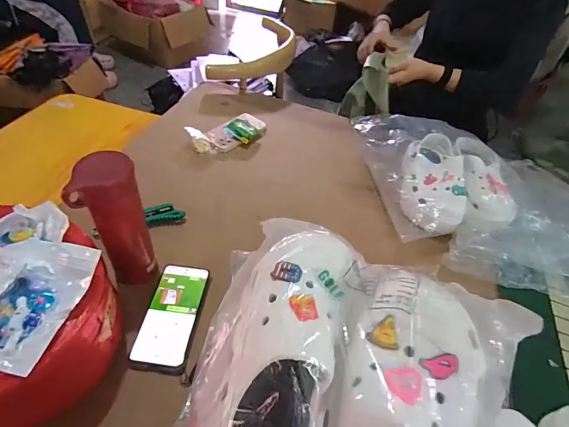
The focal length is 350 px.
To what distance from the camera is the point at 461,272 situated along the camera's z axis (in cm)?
66.2

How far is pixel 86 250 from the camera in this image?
0.42 m

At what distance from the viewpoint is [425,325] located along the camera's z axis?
0.943 ft

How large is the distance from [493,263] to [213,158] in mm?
618

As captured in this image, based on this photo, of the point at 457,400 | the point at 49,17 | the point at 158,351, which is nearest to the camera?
the point at 457,400

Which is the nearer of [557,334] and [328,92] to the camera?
[557,334]

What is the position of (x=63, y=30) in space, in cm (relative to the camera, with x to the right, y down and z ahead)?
(-134.5, -111.3, 216.0)

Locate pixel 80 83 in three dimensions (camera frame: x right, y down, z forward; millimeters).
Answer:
(-1079, -691, 1879)

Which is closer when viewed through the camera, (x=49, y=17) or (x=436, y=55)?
(x=436, y=55)

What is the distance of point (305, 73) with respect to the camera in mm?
2480

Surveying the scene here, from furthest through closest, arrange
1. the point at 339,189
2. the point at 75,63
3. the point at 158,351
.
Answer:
the point at 75,63
the point at 339,189
the point at 158,351

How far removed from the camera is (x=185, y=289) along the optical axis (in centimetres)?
56.1

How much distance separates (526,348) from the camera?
0.57 m

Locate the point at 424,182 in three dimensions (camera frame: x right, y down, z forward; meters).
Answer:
(0.291, -0.065, 0.738)

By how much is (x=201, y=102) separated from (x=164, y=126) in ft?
0.50

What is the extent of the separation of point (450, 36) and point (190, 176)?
3.100 feet

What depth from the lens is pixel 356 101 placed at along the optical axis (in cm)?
103.3

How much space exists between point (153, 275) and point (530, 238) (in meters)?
0.68

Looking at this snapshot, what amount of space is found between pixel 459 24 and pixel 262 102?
66.2cm

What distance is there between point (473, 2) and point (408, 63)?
31.0cm

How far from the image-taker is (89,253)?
41.9 centimetres

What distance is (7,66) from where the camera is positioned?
5.480 feet
